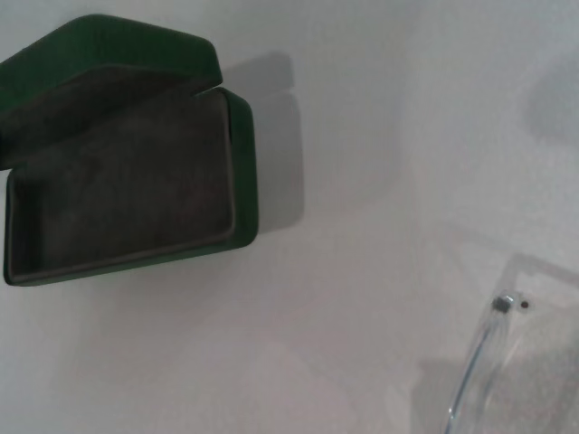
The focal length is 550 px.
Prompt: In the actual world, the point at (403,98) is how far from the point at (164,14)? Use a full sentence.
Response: Measured point to point, the point at (403,98) and the point at (164,14) are 178 millimeters apart.

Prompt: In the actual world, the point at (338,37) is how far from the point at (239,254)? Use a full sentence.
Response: Measured point to point, the point at (338,37) and the point at (239,254) are 129 millimeters apart.

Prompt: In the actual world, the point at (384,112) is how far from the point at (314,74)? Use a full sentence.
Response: Measured point to point, the point at (384,112) and the point at (314,74) are 48 millimeters apart.

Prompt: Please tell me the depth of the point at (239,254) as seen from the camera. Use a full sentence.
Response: The range from the camera to the point at (239,254) is 294 millimeters.

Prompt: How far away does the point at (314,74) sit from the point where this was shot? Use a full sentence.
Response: The distance between the camera and the point at (314,74) comes out to 299 millimeters.

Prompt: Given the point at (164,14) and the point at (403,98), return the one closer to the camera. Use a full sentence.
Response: When the point at (164,14) and the point at (403,98) are compared by distance to the camera, the closer is the point at (403,98).

